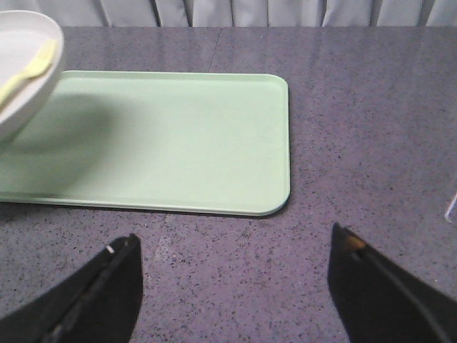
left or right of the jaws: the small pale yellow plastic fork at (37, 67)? left
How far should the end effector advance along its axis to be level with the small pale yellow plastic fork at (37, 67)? approximately 26.8 cm
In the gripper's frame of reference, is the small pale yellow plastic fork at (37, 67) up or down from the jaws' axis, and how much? up 3.6 cm
